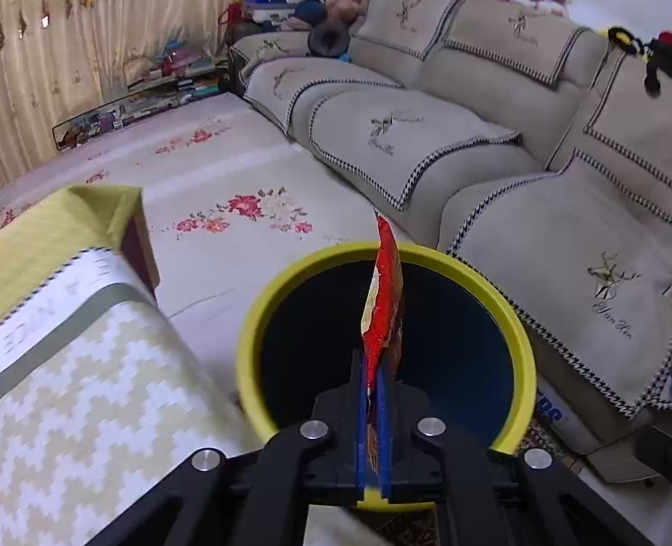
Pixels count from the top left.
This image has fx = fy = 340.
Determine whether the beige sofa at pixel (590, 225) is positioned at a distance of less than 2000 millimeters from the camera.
yes
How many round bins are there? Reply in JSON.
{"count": 1}
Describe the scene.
A gripper holds a red wrapper above a dark round bin with a yellow rim. Behind it is a greyish-beige sofa with covers showing a deer design, next to a pale surface with a floral pattern. A cloth with a zigzag pattern lies at the left.
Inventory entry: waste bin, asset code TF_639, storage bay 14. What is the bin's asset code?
The bin's asset code is TF_639.
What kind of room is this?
It looks like a living room with a long sofa along the wall.
